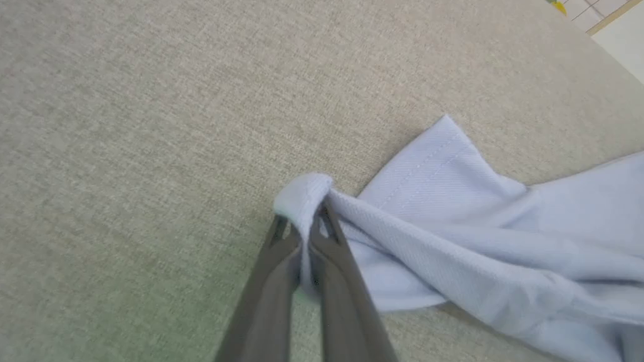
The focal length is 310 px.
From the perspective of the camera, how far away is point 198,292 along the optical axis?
0.10 metres

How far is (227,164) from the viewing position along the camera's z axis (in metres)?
0.12

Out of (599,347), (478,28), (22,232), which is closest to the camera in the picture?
(22,232)

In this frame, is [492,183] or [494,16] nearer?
[492,183]

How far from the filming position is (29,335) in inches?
3.33

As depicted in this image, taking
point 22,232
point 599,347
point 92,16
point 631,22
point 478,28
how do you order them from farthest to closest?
point 631,22
point 478,28
point 599,347
point 92,16
point 22,232

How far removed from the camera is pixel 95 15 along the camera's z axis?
4.57 inches

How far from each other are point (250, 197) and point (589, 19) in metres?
1.03

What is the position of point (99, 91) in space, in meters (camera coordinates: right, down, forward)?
(-0.085, -0.035, 0.109)

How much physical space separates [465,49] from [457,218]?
117mm

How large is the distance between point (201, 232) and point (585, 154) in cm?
24.3

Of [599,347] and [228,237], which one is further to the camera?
[599,347]

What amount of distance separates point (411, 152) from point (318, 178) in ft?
0.21

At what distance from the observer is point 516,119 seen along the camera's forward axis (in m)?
0.20

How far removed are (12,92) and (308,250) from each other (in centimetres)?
12.1

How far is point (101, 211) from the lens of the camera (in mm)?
99

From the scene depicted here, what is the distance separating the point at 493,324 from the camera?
136mm

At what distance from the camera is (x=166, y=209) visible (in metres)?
0.11

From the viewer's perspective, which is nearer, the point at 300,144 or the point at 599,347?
the point at 300,144

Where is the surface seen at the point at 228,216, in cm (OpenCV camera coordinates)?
(-3.6, 1.3, 11.4)

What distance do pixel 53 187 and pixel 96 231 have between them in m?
0.02

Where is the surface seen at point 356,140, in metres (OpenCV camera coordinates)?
(0.016, -0.019, 0.144)

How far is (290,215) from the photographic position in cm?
9.0
